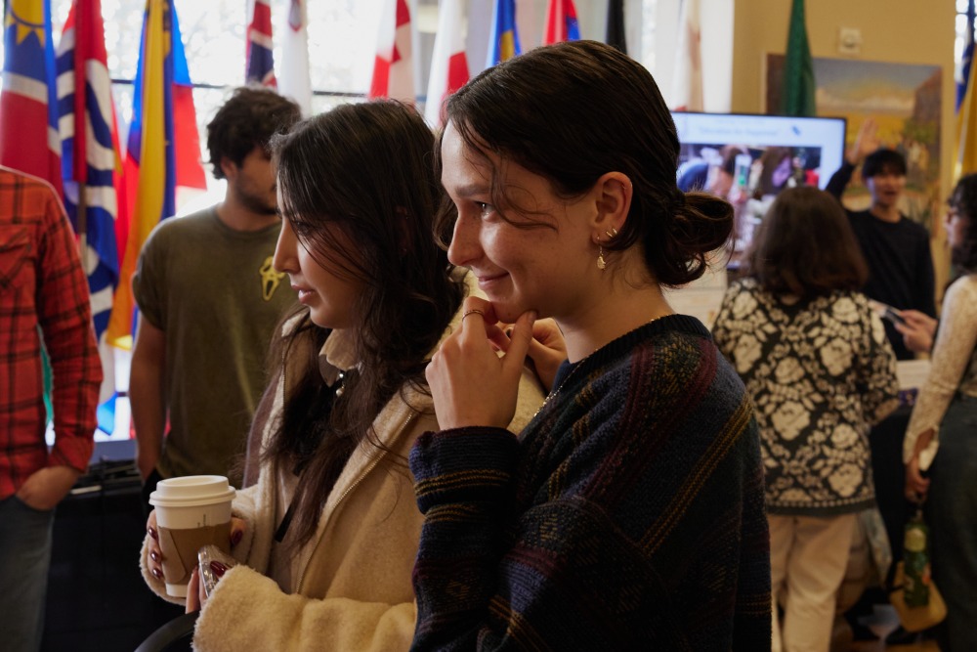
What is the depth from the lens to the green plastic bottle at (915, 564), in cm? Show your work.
Opposite edges: (917, 510), (919, 607)
Physical size across the view ≈ 35.4 cm
Size in the image = √((919 − 917)² + (607 − 510)²) = 97 px
Focal length ≈ 910 px
Distance = focal length × physical size ÷ size in the image = 910 × 35.4 ÷ 97 = 332.1 cm
